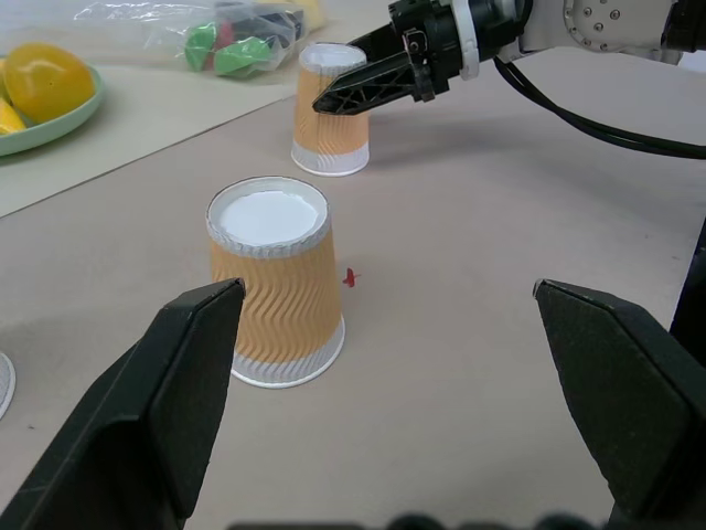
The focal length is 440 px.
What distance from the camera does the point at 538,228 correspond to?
0.33m

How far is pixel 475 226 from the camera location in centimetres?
32.8

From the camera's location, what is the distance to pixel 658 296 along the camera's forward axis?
28.3cm

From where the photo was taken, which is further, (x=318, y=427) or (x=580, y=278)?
(x=580, y=278)

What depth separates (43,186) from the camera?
0.34 metres

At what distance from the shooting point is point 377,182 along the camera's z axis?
36.4 cm

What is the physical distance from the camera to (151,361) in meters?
0.07

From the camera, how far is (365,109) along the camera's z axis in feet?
1.05

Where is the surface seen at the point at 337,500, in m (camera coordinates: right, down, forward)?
(-0.008, 0.102, 0.188)

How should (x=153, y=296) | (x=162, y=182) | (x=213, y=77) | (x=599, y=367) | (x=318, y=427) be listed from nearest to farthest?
(x=599, y=367) → (x=318, y=427) → (x=153, y=296) → (x=162, y=182) → (x=213, y=77)

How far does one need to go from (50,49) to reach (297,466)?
41.1 cm

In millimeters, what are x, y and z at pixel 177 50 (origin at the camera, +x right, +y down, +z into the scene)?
(-210, -256, 507)

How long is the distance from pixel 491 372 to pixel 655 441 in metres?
0.18

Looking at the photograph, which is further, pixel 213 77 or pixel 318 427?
pixel 213 77

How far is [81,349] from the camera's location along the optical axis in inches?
9.38

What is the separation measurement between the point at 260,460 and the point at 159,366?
6.17 inches

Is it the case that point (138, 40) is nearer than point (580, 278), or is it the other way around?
point (580, 278)

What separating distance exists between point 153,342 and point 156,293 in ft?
0.72

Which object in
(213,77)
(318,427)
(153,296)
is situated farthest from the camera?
(213,77)

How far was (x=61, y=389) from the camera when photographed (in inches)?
8.72

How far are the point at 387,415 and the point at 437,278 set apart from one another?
0.10 m

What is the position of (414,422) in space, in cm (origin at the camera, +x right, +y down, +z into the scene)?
(3.0, 7.7, 21.6)

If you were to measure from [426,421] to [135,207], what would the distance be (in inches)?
10.22
